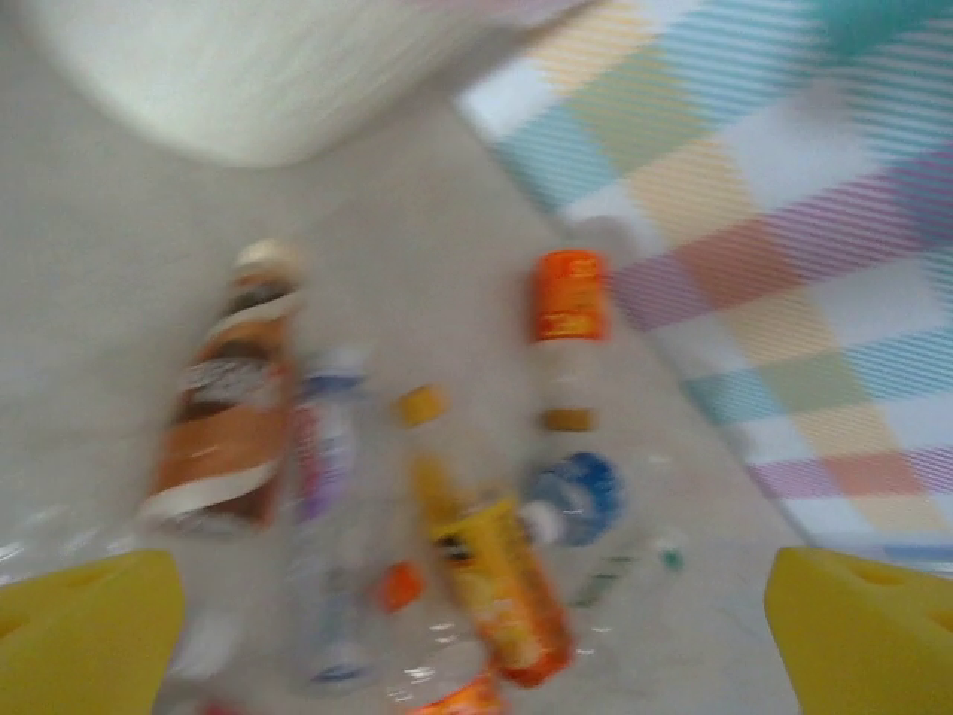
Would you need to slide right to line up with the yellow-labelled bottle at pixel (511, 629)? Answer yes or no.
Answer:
yes
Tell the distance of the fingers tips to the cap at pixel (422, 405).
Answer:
27.6 cm
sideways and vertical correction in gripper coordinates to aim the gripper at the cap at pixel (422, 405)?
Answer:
left by 2.9 cm, down by 11.5 cm
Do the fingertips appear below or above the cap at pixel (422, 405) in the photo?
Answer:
below
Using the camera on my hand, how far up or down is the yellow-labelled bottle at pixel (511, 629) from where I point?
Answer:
down by 24.1 cm
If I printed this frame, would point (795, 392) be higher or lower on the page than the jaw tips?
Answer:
higher
